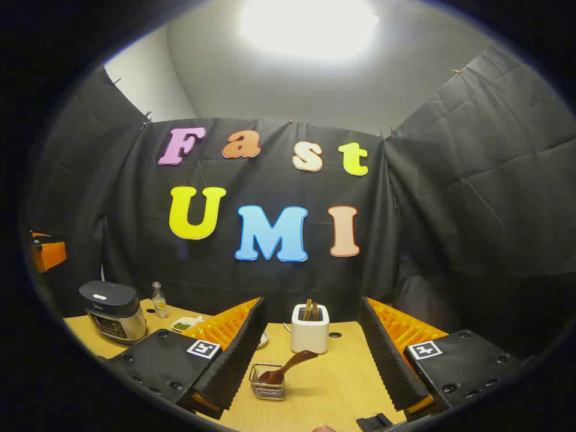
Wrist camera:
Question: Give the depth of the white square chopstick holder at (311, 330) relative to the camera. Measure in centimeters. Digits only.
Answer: 49.0

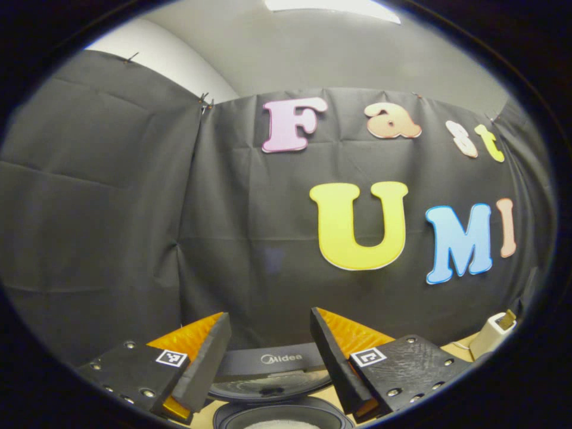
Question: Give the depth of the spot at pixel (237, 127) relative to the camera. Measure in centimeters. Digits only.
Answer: 84.8

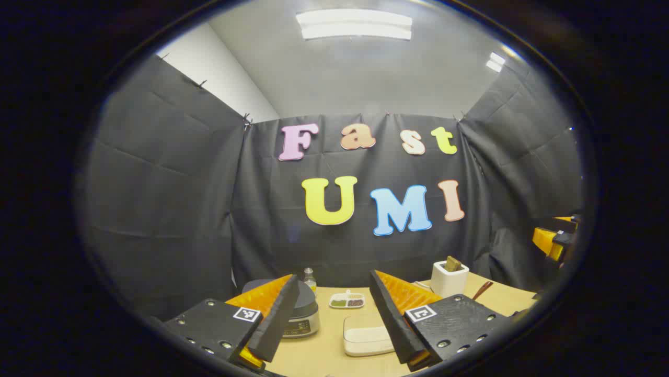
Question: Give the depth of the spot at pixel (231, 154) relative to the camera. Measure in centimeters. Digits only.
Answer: 114.5

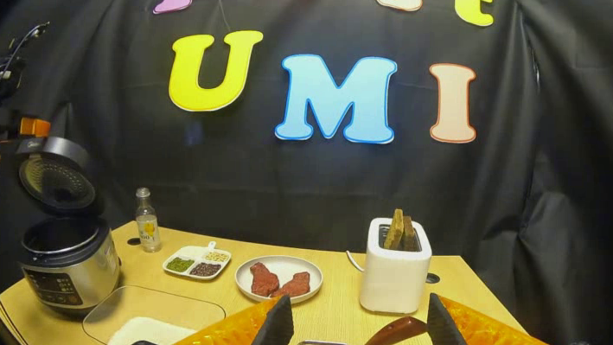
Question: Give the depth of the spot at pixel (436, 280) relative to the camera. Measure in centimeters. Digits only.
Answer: 56.4

